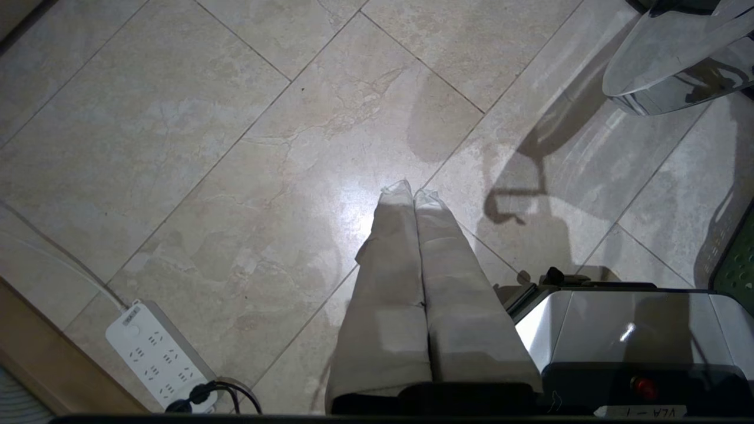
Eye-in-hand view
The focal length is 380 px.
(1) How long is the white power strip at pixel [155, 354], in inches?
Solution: 7.6 inches
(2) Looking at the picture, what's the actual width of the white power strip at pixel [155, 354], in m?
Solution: 0.107 metres
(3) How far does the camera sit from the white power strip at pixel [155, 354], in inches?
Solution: 27.5 inches
